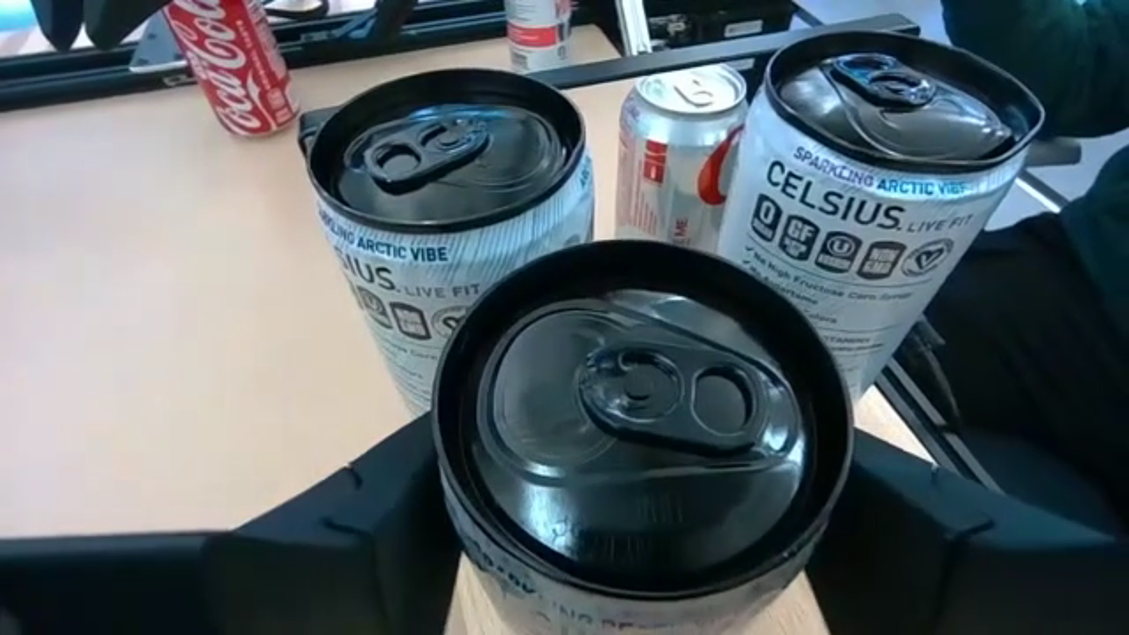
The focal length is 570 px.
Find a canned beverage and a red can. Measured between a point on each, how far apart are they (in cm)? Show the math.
Canned beverage: pixel (542, 34), depth ≈ 52.6 cm
Red can: pixel (221, 29), depth ≈ 40.9 cm
Gap across the image ≈ 23.4 cm
Depth gap = 52.6 - 40.9 = 11.7 cm
Distance = √(gap across the image² + depth gap²) = √(23.4² + 11.7²) = 26.2 cm
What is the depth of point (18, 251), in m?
0.394
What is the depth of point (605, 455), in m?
0.074
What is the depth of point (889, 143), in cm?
11.6
